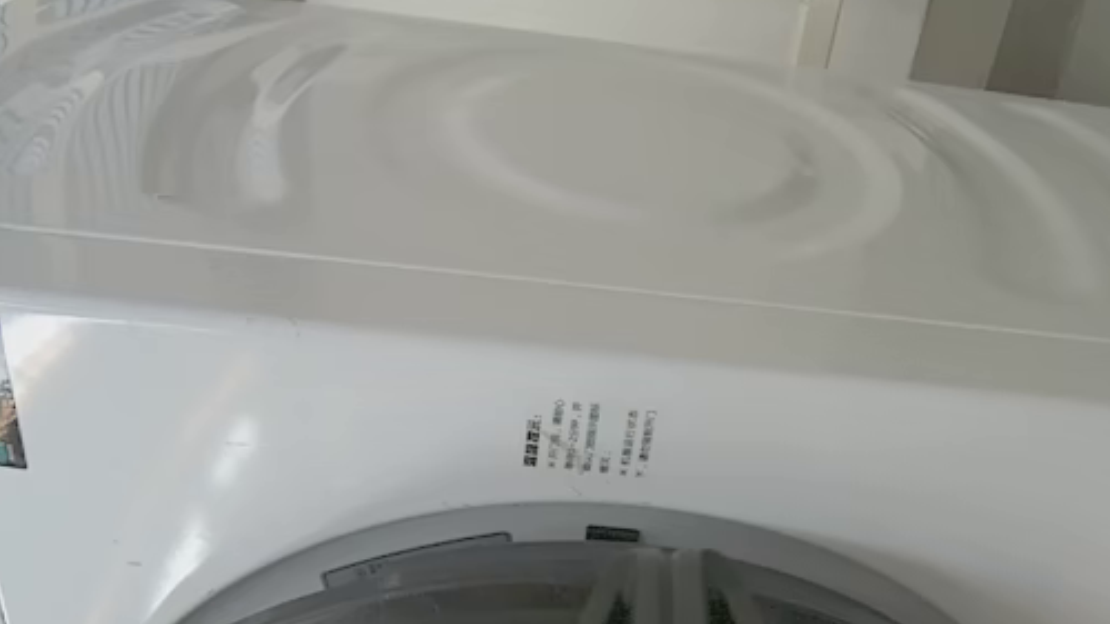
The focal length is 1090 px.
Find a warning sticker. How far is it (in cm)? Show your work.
Pixel: (593, 436)
Edges: (521, 431), (656, 444)
Apparent span = √((656 - 521)² + (444 - 431)²) = 136 px
Actual span ≈ 5.1 cm
Distance from the camera = focal length · actual span / apparent span = 1090 · 5.1 / 136 = 40.9 cm
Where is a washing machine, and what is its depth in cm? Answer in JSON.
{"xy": [218, 331], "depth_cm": 39.0}
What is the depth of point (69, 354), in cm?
39.5
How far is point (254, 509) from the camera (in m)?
0.430
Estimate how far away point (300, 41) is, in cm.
66.6
